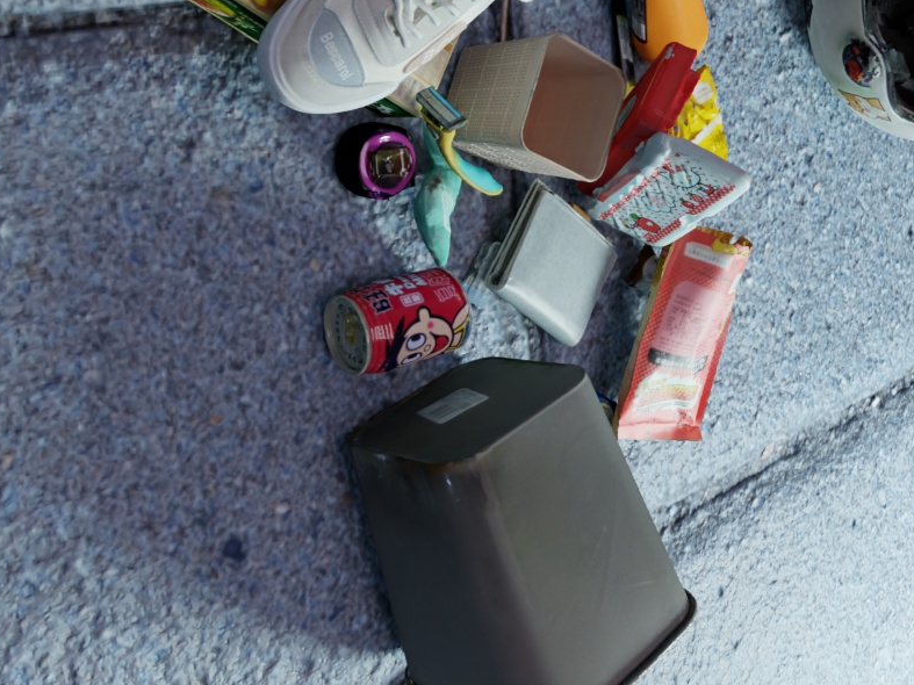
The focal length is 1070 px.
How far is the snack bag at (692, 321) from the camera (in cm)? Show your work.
Edges: (710, 227), (652, 439)
True size ≈ 20.1 cm
Size in the image = √((710 - 652)² + (439 - 227)²) = 220 px
Depth = focal length · true size / size in the image = 1070 · 20.1 / 220 = 97.8 cm
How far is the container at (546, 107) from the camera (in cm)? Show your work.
Edges: (446, 96), (623, 96)
True size ≈ 13.6 cm
Size in the image = 623 - 446 = 177 px
Depth = focal length · true size / size in the image = 1070 · 13.6 / 177 = 82.2 cm
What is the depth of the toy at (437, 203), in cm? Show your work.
Edges: (422, 122), (445, 266)
True size ≈ 11.0 cm
Size in the image = √((445 - 422)² + (266 - 122)²) = 146 px
Depth = focal length · true size / size in the image = 1070 · 11.0 / 146 = 80.6 cm
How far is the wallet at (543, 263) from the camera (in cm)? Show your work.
Edges: (584, 213), (529, 319)
True size ≈ 10.2 cm
Size in the image = √((584 - 529)² + (319 - 213)²) = 119 px
Depth = focal length · true size / size in the image = 1070 · 10.2 / 119 = 91.7 cm
